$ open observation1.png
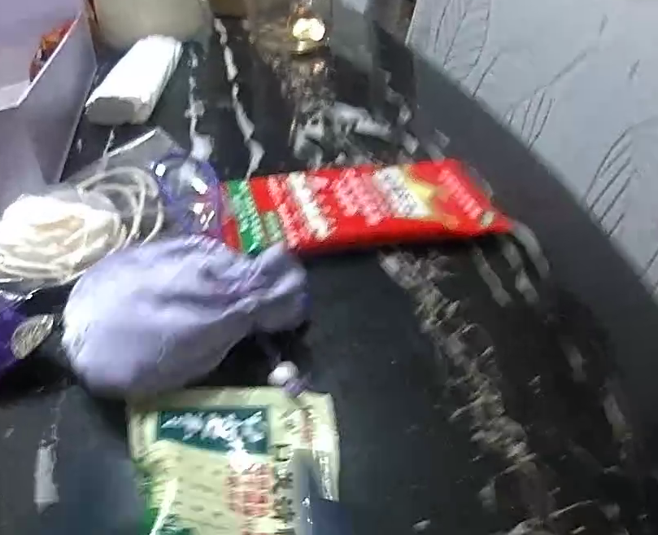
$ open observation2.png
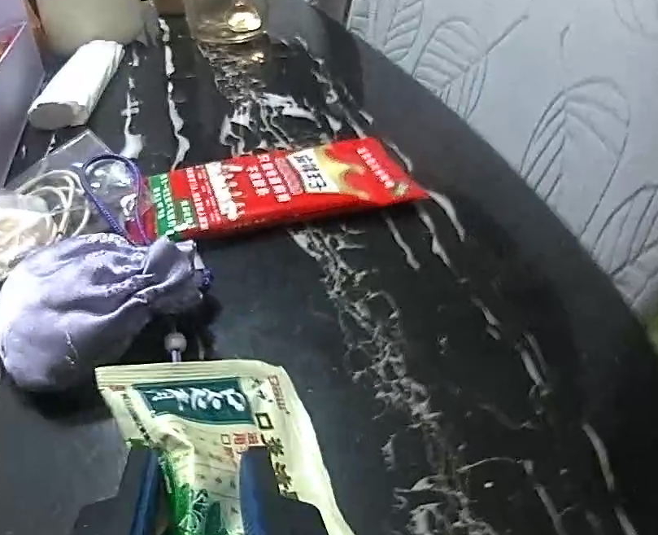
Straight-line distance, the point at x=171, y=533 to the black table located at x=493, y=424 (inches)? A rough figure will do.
4 in

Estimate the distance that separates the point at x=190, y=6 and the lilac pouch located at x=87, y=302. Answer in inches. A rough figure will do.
14 in

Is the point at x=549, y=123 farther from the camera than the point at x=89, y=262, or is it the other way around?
The point at x=549, y=123

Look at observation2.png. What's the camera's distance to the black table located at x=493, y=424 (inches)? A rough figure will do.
6 in

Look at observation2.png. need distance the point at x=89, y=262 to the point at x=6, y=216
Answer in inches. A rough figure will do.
3 in

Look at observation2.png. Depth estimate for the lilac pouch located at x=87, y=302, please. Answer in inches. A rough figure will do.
6 in

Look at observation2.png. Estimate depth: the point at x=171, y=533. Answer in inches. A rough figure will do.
4 in

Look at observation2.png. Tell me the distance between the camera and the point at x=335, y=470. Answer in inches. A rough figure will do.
6 in

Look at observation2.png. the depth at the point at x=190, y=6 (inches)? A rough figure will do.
15 in

